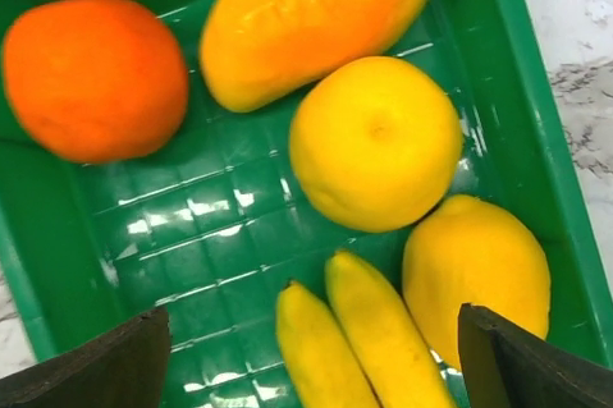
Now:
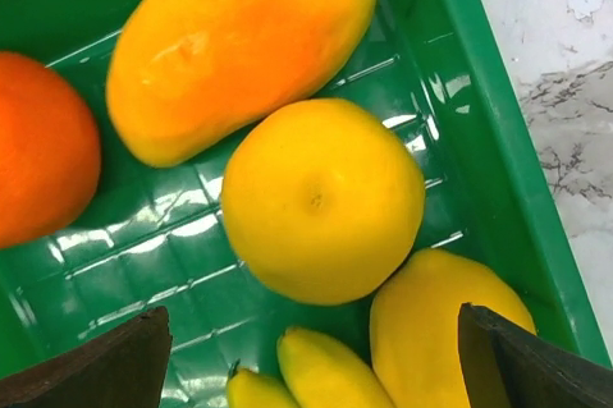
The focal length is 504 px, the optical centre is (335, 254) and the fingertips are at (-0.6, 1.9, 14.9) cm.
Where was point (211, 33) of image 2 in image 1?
out of view
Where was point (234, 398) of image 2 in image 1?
[286, 306]
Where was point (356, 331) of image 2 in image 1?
[391, 265]
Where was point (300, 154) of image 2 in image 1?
[367, 92]
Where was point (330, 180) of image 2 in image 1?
[390, 116]
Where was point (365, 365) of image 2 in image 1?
[397, 293]
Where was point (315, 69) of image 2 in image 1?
[379, 35]
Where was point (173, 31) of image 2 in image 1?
out of view
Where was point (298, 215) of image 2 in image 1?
[362, 141]
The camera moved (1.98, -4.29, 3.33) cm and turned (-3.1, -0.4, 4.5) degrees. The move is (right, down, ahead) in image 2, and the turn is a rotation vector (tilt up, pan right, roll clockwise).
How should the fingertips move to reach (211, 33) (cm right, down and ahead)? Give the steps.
Match in image 1: out of view, so can't triangulate
Estimated depth ≈ 16.9 cm
Right of the camera = (x − centre x) × depth / focal length = (211 − 335) × 16.9 / 504 = -4.2 cm
Down from the camera = (y − centre y) × depth / focal length = (33 − 254) × 16.9 / 504 = -7.4 cm
From the fingertips = (right, down, depth) − fingertips = (-4.2, -7.4, 16.9) − (-0.6, 1.9, 14.9) = (-3.6, -9.3, 2.0) cm
If I closed now, would that point be between the fingertips? no
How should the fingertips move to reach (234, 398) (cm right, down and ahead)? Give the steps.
Match in image 1: (286, 306)
Lens distortion: small
Corrected for the turn = (286, 306) rotated by (3.1, 0.4, -4.5) degrees = (293, 282)
Disparity in y = 282 − 398 = -116 px
Pixels from centre = 282 − 254 = 28 px
Depth = (focal length × move down − pixels from centre × move ahead) / disparity = (504 × (-4.29) − 28 × 3.33) / (-116) = (-2162.16 − 93.24) / (-116) = -2255.4 / (-116) = 19.4 cm
Right of the camera = (x − centre x) × depth / focal length = (234 − 335) × 19.4 / 504 = -3.9 cm
Down from the camera = (y − centre y) × depth / focal length = (398 − 254) × 19.4 / 504 = 5.5 cm
From the fingertips = (right, down, depth) − fingertips = (-3.9, 5.5, 19.4) − (-0.6, 1.9, 14.9) = (-3.3, 3.6, 4.5) cm
If I closed now, would that point be between the fingertips? no
